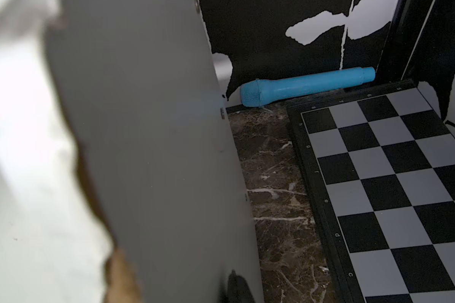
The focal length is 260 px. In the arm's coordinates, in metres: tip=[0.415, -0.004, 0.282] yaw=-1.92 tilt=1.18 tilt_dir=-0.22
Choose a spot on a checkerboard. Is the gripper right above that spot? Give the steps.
Checkerboard: pixel (453, 289)
Where the gripper would land: (211, 289)
Gap right in the image ≈ 0.173 m
Gap up in the image ≈ 0.035 m
Image right, in the arm's axes = (cos(yaw), sin(yaw)) = (cos(-1.92), sin(-1.92)) = (-0.342, -0.940)
Image up, in the arm's axes = (-sin(yaw), cos(yaw)) = (0.940, -0.342)
Move = gap right · image right + gap up · image up = 0.173 · (-0.342, -0.940) + 0.035 · (0.940, -0.342) = (-0.026, -0.175) m
Target = tip + move = (0.415, -0.004) + (-0.026, -0.175) = (0.389, -0.179) m
Length of the move = √((-0.026)² + (-0.175)²) = 0.177 m
Lined up (within 0.02 m)? 0.177 ≥ 0.02, so no
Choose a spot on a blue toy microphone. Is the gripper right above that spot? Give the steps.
Blue toy microphone: pixel (260, 92)
Where the gripper would land: (211, 289)
Gap right in the image ≈ 0.039 m
Gap up in the image ≈ 0.336 m
Image right, in the arm's axes = (cos(yaw), sin(yaw)) = (cos(-1.92), sin(-1.92)) = (-0.342, -0.940)
Image up, in the arm's axes = (-sin(yaw), cos(yaw)) = (0.940, -0.342)
Move = gap right · image right + gap up · image up = 0.039 · (-0.342, -0.940) + 0.336 · (0.940, -0.342) = (0.303, -0.152) m
Target = tip + move = (0.415, -0.004) + (0.303, -0.152) = (0.718, -0.156) m
Length of the move = √(0.303² + (-0.152)²) = 0.339 m
Lined up (within 0.02 m)? 0.339 ≥ 0.02, so no
